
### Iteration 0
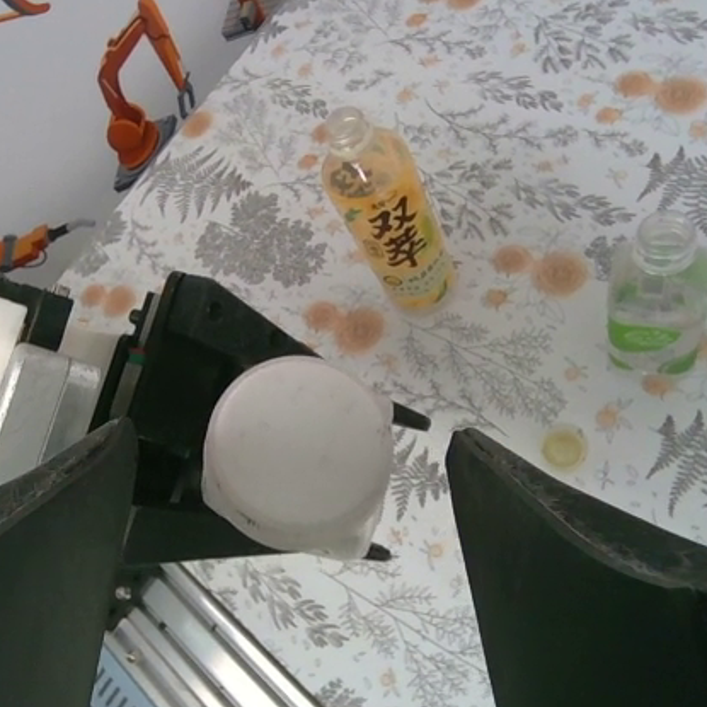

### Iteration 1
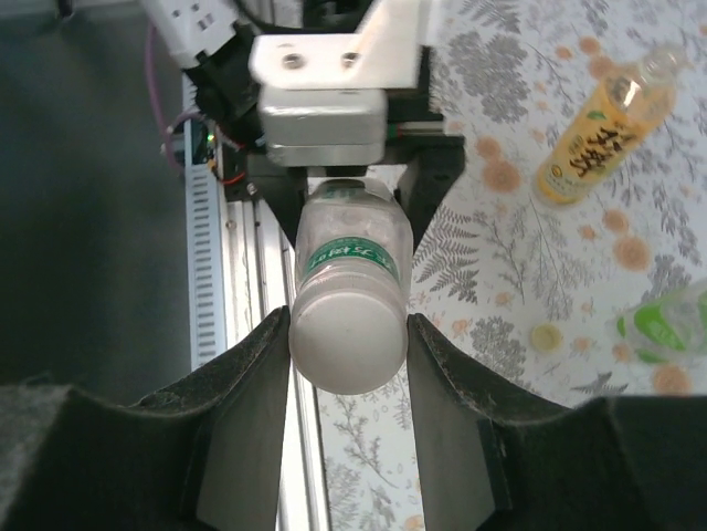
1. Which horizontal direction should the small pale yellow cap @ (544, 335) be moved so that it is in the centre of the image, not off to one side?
left
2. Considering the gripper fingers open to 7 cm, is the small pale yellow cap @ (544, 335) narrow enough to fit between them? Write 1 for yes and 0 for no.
1
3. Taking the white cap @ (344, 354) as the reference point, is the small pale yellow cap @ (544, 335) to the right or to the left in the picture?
right
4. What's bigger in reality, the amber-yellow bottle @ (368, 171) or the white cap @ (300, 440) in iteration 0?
amber-yellow bottle
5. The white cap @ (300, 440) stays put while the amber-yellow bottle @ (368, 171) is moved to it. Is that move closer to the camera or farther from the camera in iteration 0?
closer
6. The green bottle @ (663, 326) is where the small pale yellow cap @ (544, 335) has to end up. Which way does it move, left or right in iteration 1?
right
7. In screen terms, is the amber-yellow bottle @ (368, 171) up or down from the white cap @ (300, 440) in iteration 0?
up
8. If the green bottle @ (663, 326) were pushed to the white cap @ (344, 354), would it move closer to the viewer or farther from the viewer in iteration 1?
closer
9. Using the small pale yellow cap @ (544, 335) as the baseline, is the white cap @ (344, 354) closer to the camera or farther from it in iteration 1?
closer
